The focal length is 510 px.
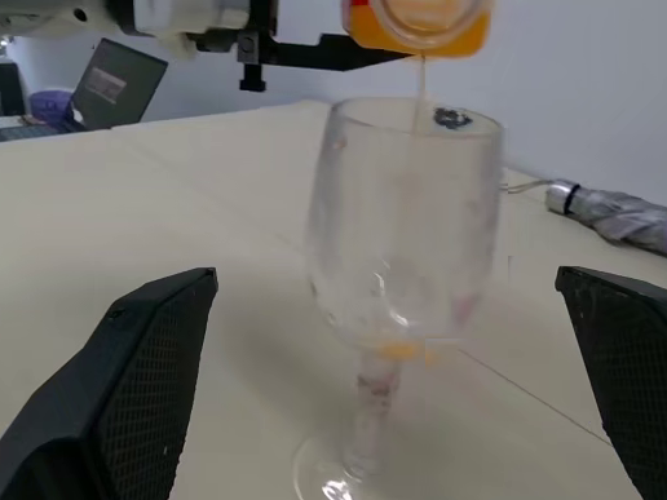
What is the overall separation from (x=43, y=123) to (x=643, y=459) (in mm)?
1271

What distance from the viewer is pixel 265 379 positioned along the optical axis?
30.0 cm

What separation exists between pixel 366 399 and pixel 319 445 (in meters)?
0.04

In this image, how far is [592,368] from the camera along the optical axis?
91 millimetres

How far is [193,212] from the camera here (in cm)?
49.5

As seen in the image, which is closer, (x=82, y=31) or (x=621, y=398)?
(x=621, y=398)

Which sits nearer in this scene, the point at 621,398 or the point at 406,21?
the point at 621,398

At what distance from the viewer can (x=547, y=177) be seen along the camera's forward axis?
26.51 inches

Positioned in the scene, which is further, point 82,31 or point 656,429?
point 82,31

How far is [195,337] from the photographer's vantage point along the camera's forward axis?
0.297 ft

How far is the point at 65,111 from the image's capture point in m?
1.15

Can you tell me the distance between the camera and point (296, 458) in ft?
0.83

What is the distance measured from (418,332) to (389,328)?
0.01 m

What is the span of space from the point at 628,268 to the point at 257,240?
348 millimetres

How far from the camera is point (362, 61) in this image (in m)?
0.23

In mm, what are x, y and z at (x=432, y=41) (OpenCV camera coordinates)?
(37, -77, 185)

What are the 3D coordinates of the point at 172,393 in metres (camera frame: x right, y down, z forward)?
(-0.025, 0.022, 0.079)

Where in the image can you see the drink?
(420, 85)
